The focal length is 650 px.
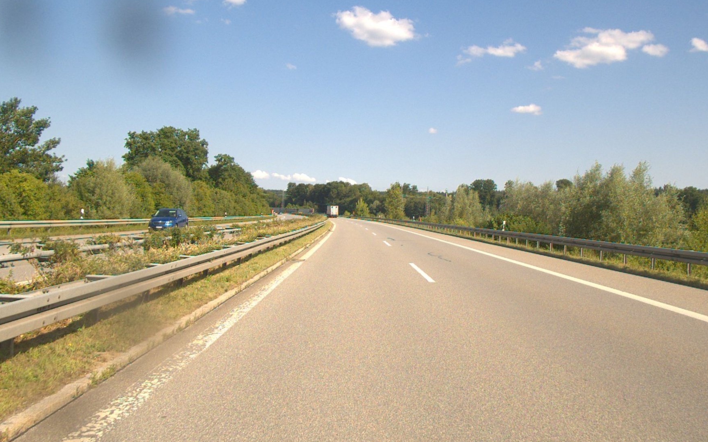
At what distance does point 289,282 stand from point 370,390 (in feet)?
30.2

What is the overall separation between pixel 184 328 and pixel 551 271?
12.2 meters

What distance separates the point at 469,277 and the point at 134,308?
9.27 metres

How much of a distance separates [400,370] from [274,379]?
1253mm

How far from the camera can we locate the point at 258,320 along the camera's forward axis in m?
9.57

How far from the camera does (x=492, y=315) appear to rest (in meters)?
10.2

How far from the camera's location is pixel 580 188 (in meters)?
40.7

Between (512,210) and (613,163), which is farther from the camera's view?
(512,210)

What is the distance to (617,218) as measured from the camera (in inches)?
1353

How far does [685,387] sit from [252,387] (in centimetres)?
392

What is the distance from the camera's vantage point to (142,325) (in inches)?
322

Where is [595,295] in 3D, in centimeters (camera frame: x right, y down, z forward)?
(474, 139, 1274)

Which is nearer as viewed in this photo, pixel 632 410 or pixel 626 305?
pixel 632 410

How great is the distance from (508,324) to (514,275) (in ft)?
25.6

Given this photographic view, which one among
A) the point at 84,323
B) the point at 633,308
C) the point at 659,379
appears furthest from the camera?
the point at 633,308

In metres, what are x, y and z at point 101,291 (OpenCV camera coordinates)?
(-2.86, 0.76, 7.52)

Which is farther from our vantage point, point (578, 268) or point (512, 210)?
point (512, 210)

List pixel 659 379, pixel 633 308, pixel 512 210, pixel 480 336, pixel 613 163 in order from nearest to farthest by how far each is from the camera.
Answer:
1. pixel 659 379
2. pixel 480 336
3. pixel 633 308
4. pixel 613 163
5. pixel 512 210

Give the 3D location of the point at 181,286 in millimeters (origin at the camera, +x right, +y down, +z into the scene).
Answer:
(-3121, 1139, 12005)

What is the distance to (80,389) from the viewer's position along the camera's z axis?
5554mm

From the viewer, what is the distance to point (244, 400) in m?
5.50

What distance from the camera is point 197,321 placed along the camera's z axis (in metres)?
9.38

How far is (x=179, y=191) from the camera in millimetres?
73651
